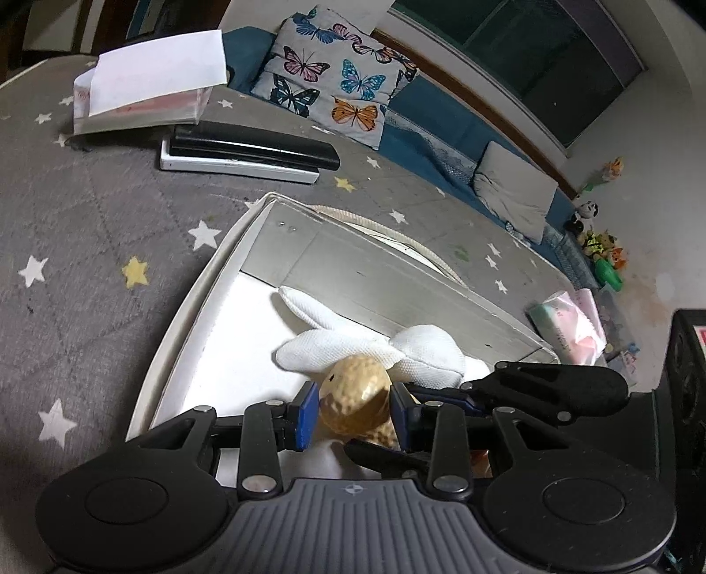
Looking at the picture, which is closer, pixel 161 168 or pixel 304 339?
pixel 304 339

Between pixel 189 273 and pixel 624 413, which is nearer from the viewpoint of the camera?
pixel 624 413

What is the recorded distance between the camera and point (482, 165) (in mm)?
1753

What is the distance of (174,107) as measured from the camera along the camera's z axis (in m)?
0.201

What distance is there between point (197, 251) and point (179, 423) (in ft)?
0.525

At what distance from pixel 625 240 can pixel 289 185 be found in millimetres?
2526

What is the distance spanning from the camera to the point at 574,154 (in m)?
2.282

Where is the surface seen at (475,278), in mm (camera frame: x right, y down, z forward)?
(154, -42, 405)

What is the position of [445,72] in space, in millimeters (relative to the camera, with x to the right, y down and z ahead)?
(577, -1549, 1659)

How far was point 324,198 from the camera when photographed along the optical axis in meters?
0.324

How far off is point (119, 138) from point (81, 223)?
0.388 feet

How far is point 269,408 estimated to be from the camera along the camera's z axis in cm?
10.1

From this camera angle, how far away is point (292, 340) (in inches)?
7.75

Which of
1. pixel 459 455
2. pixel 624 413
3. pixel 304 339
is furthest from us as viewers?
pixel 304 339

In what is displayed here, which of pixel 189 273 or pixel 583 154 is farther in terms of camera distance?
pixel 583 154

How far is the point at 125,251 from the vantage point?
17.7 cm

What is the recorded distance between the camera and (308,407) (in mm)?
119

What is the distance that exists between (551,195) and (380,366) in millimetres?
2253

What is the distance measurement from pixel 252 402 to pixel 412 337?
0.353ft

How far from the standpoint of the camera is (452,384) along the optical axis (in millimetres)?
208

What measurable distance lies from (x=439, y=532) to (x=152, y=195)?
0.892 feet

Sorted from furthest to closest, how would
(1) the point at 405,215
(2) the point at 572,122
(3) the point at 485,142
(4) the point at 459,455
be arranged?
(2) the point at 572,122 > (3) the point at 485,142 > (1) the point at 405,215 > (4) the point at 459,455

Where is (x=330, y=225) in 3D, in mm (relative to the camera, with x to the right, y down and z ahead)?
(-15, -50, 188)
